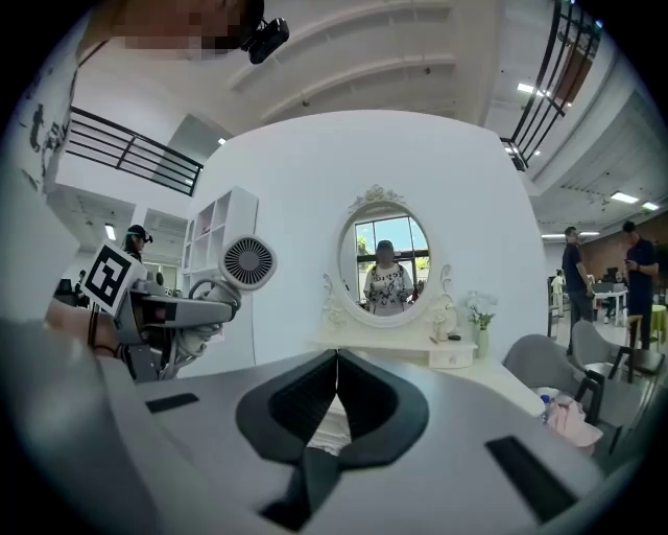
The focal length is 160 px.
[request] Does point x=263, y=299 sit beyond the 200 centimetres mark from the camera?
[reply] No
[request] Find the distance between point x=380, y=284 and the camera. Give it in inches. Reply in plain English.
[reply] In this image, the depth of point x=380, y=284 is roughly 30 inches.
